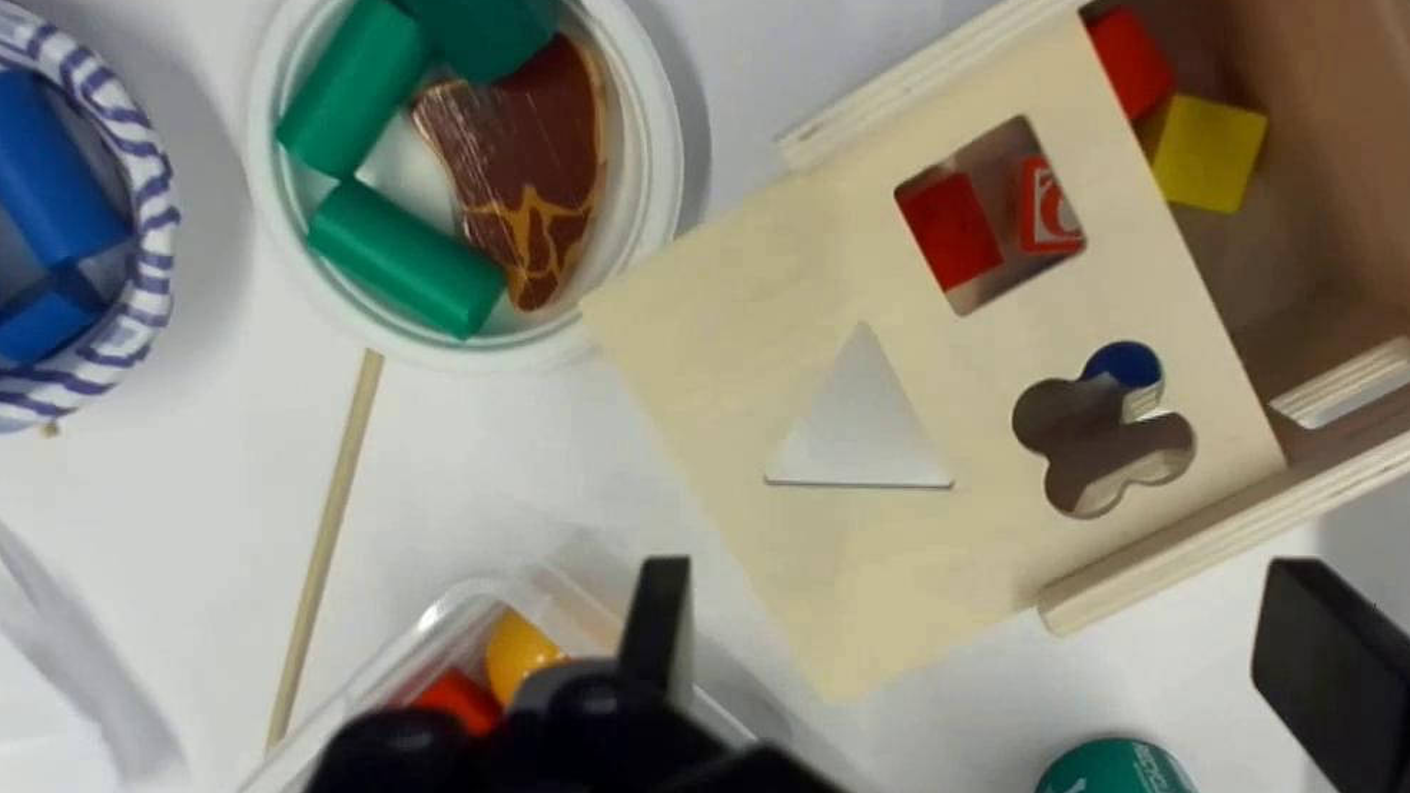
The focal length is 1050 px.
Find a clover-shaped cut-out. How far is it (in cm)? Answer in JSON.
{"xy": [1092, 425], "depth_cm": 29.7}
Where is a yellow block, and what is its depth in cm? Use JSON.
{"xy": [1201, 135], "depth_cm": 33.6}
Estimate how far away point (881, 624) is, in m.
0.285
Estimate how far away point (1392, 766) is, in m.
0.127
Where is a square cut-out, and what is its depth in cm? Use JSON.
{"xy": [985, 206], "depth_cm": 35.4}
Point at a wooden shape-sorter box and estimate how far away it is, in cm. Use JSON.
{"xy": [1360, 318], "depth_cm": 32.9}
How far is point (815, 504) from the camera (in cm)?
27.4
